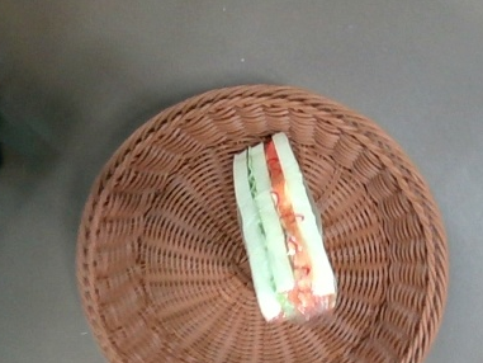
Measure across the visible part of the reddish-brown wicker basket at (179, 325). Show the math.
Real size ~ 28.8 cm
Opposite edges: (77, 265), (446, 265)
Size in the image = 446 - 77 = 369 px
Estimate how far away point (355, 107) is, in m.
0.40
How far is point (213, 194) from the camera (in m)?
0.41
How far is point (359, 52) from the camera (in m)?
0.40
